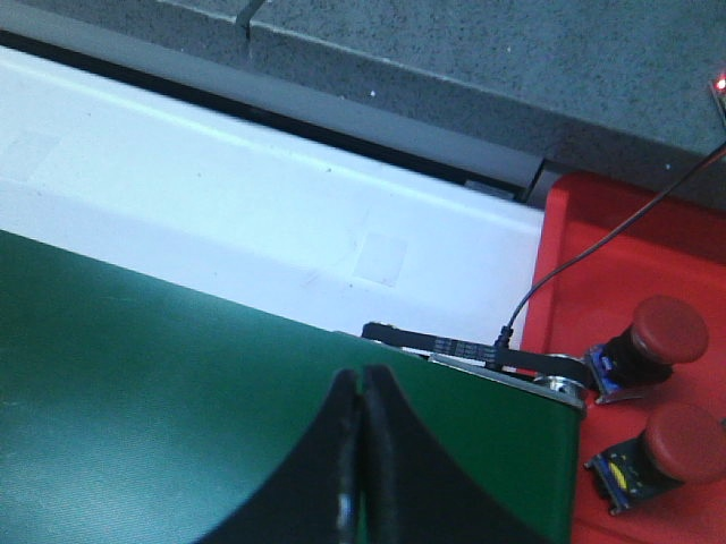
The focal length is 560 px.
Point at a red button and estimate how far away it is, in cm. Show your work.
Pixel: (684, 436)
Edge pixels: (685, 404), (685, 482)
Size in the image = 482 − 404 = 78 px
Physical size ≈ 3.5 cm
Depth = focal length × physical size ÷ size in the image = 560 × 3.5 ÷ 78 = 25.1 cm
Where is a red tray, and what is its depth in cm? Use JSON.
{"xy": [672, 254], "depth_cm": 40.7}
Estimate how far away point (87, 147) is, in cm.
42.9
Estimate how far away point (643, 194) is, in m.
0.384
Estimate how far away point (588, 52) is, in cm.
38.5
